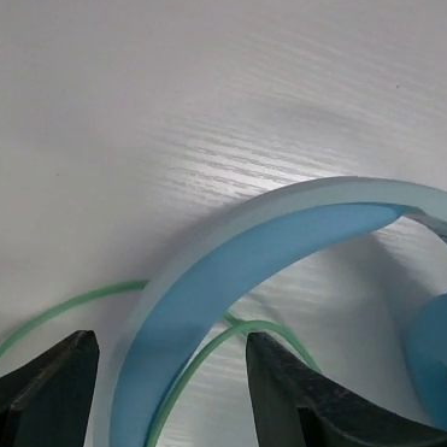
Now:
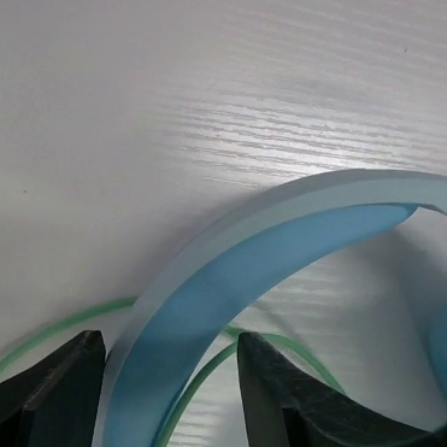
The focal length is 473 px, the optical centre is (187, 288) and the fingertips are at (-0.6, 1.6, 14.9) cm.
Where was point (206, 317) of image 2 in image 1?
[205, 305]
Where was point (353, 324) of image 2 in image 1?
[340, 323]
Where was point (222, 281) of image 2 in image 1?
[221, 271]
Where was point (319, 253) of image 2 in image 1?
[315, 247]
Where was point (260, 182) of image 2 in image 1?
[255, 191]
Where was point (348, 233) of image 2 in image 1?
[345, 226]
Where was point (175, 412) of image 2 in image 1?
[173, 393]
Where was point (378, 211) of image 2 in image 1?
[369, 210]
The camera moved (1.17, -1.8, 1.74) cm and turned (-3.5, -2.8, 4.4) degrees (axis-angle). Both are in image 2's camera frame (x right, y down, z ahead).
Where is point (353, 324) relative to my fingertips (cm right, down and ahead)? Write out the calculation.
Match in image 1: (340, 323)
Lens distortion: small
Without the rotation = (340, 323) rotated by (3.5, 2.8, -4.4) degrees = (367, 282)
Shift in y = 282 - 324 = -42 px
Pixels from centre = 282 - 288 = -6 px
Depth = (focal length * move down - pixels from centre * move ahead) / shift = (473 * (-1.8) - (-6) * 1.74) / (-42) = (-851.4 - (-10.44)) / (-42) = -840.96 / (-42) = 20.0 cm
Right of the camera = (x - centre x) * depth / focal length = (353 - 187) * 20.0 / 473 = 7.0 cm
Down from the camera = (y - centre y) * depth / focal length = (324 - 288) * 20.0 / 473 = 1.5 cm
Offset = (right, down, depth) - fingertips = (7.0, 1.5, 20.0) - (-0.6, 1.6, 14.9) = (7.6, -0.1, 5.1) cm
Would closing now pinch that exact spot? no
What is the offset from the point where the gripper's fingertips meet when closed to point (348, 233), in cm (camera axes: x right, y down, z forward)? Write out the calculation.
Match in image 1: (345, 226)
Lens distortion: small
Without the rotation = (345, 226) rotated by (3.5, 2.8, -4.4) degrees = (366, 182)
Shift in y = 182 - 233 = -51 px
Pixels from centre = 182 - 288 = -106 px
Depth = (focal length * move down - pixels from centre * move ahead) / shift = (473 * (-1.8) - (-106) * 1.74) / (-51) = (-851.4 - (-184.44)) / (-51) = -666.96 / (-51) = 13.1 cm
Right of the camera = (x - centre x) * depth / focal length = (348 - 187) * 13.1 / 473 = 4.5 cm
Down from the camera = (y - centre y) * depth / focal length = (233 - 288) * 13.1 / 473 = -1.5 cm
Offset = (right, down, depth) - fingertips = (4.5, -1.5, 13.1) - (-0.6, 1.6, 14.9) = (5.1, -3.1, -1.8) cm
Would closing now pinch that exact spot? no
